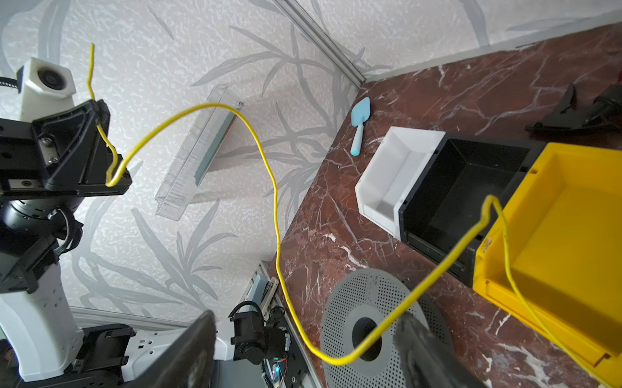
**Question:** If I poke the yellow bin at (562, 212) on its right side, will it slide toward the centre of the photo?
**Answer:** Yes.

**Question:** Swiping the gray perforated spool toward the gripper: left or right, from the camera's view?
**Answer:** Left.

